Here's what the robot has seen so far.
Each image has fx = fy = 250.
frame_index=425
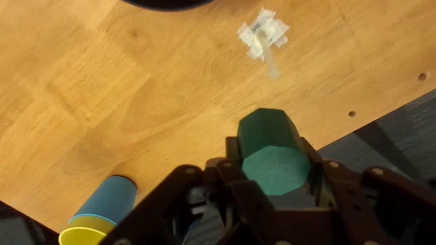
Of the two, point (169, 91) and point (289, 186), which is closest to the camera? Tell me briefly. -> Point (289, 186), it seems.
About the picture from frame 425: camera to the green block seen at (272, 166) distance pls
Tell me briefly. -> Its depth is about 5.2 inches.
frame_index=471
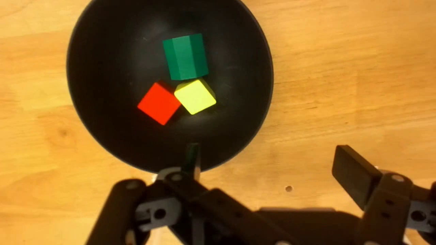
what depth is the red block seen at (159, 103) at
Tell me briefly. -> I'd estimate 10.0 inches.
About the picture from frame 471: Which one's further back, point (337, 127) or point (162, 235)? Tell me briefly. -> Point (162, 235) sits farther back.
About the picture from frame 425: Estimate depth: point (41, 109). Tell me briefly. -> The depth is 13.2 inches.
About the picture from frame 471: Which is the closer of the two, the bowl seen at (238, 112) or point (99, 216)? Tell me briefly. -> It looks like point (99, 216) is nearer.
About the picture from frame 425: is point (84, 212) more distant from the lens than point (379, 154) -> No.
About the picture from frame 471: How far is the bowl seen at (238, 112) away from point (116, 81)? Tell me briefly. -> 5.0 inches
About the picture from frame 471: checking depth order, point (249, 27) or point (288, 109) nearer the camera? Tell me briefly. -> It looks like point (249, 27) is nearer.
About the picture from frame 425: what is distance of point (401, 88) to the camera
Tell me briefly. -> About 11.3 inches from the camera.
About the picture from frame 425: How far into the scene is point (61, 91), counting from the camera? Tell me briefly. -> Depth: 12.6 inches.
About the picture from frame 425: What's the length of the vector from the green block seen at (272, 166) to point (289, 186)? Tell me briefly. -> About 0.7 inches, straight-line.
